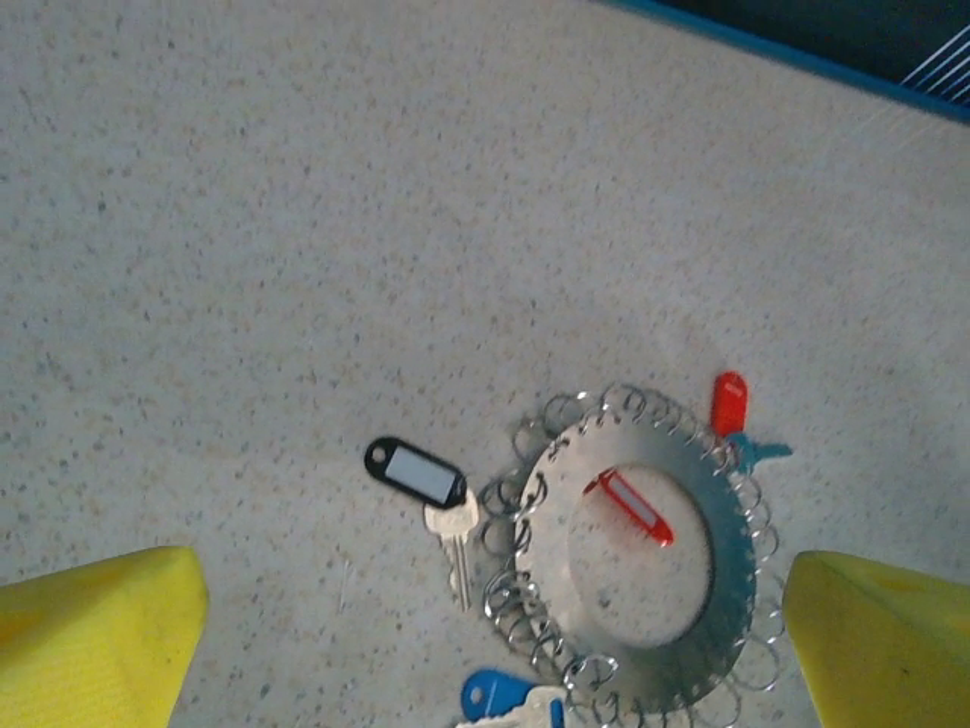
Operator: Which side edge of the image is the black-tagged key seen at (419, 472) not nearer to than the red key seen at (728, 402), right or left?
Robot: right
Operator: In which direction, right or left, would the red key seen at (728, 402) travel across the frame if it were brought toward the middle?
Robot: left
